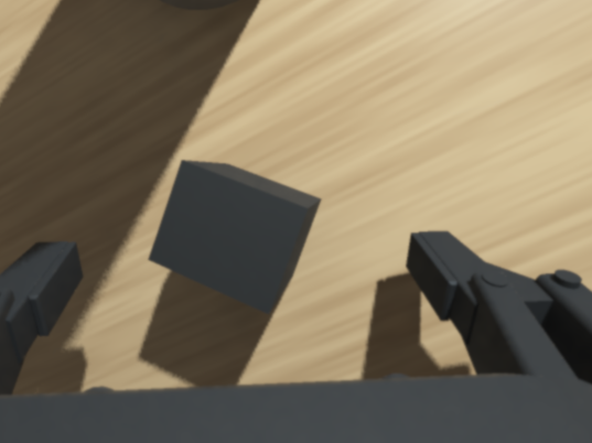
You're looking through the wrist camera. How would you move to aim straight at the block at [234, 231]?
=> Slide 0.003 meters to the left and 0.011 meters up.
